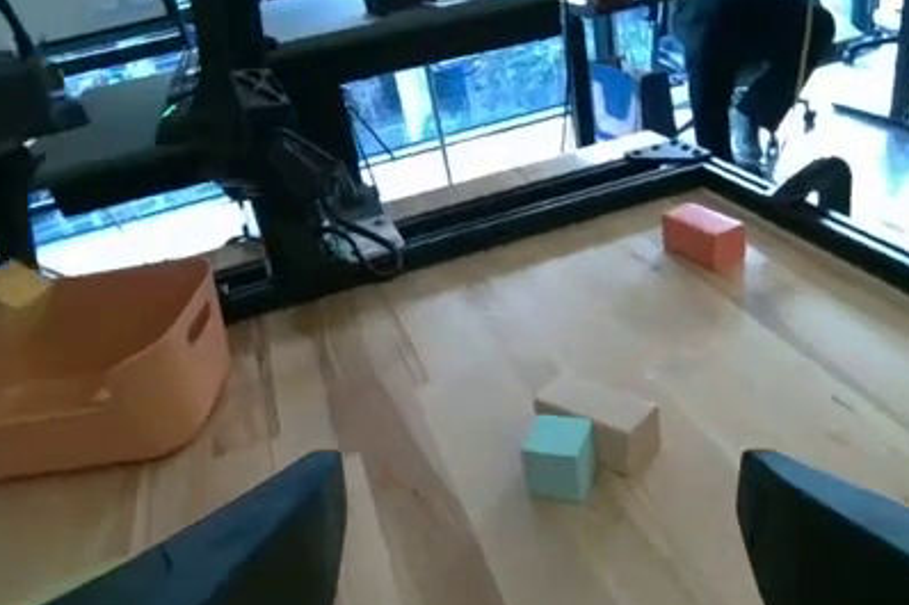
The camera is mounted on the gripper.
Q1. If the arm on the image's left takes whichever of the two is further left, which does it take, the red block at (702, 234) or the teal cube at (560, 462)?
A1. the teal cube

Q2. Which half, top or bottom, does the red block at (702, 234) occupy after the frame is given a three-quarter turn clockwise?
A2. top

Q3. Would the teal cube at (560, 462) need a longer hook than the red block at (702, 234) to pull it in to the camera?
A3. no

